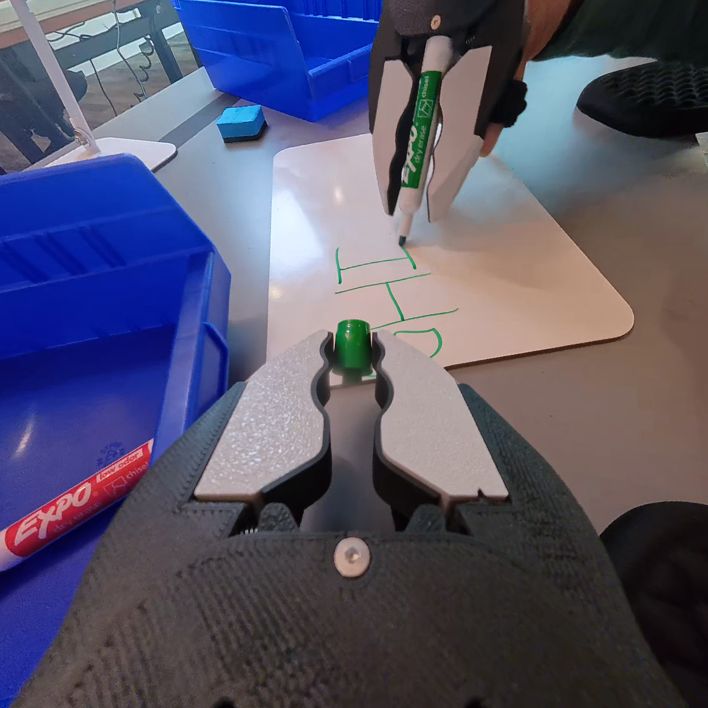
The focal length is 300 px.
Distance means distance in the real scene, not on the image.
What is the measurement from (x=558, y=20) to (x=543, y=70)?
0.954 ft

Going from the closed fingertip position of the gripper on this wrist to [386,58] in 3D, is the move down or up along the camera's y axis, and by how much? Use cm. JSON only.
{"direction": "up", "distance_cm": 19.0}

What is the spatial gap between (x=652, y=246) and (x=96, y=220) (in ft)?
1.17

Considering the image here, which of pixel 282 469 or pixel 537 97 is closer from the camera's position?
pixel 282 469

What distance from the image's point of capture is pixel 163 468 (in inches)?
2.68

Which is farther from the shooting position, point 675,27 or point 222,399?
point 675,27

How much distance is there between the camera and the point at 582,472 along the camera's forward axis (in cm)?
14.1

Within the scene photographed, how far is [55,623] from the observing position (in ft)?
0.42

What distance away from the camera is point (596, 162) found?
0.28 m

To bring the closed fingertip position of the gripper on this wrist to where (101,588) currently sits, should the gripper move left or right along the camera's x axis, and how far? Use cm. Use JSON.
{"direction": "left", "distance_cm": 4.1}

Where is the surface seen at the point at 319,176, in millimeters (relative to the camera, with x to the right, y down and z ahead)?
(-36, -186, 310)

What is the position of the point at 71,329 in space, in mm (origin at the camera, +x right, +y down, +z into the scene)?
(-197, -17, 207)

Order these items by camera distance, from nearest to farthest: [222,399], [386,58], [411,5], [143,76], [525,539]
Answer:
[525,539] → [222,399] → [411,5] → [386,58] → [143,76]

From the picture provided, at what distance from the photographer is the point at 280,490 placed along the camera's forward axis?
0.07 m

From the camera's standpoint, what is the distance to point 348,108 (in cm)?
40.3

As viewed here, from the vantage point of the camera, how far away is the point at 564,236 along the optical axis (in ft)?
0.74

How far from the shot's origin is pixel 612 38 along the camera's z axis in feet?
0.71

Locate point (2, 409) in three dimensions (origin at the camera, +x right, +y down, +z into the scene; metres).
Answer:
(-0.226, 0.036, 0.191)

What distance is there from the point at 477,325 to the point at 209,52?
579mm

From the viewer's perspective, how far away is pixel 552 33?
0.676ft

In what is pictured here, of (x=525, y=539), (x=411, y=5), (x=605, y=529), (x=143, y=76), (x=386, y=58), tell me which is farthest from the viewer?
(x=143, y=76)

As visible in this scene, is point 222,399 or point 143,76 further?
point 143,76

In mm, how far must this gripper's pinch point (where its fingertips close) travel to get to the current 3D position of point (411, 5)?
207

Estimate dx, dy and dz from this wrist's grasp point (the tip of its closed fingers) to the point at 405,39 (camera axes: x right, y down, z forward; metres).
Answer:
(0.034, -0.195, 0.048)

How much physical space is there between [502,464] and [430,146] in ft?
0.70

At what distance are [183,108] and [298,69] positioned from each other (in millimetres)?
248

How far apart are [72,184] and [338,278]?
15.2 centimetres
